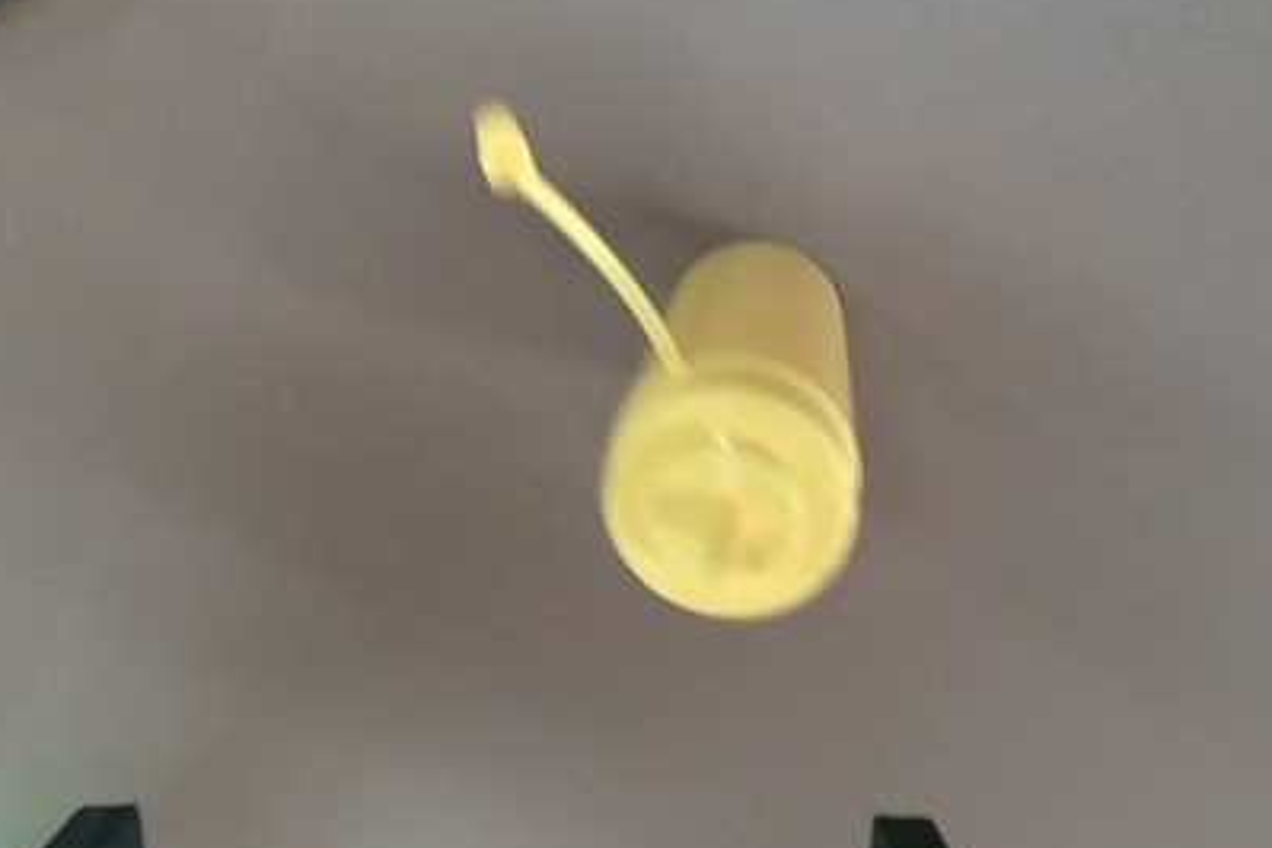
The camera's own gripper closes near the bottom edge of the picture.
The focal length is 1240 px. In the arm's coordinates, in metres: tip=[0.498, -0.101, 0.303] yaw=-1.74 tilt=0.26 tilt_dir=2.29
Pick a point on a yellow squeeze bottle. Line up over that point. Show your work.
Yellow squeeze bottle: at (738, 451)
Going straight down, the gripper lands at: (648, 453)
Offset right in the image ≈ 0.022 m
Offset up in the image ≈ 0.003 m
Image right, in the arm's axes = (cos(yaw), sin(yaw)) = (cos(-1.74), sin(-1.74)) = (-0.168, -0.986)
Image up, in the arm's axes = (-sin(yaw), cos(yaw)) = (0.986, -0.168)
Move = offset right * image right + offset up * image up = 0.022 * (-0.168, -0.986) + 0.003 * (0.986, -0.168) = (-0.001, -0.022) m
Target = tip + move = (0.498, -0.101) + (-0.001, -0.022) = (0.497, -0.123) m
Distance to move = sqrt((-0.001)^2 + (-0.022)^2) = 0.022 m
Lined up before moving (within 0.02 m)? 0.022 >= 0.02, so no
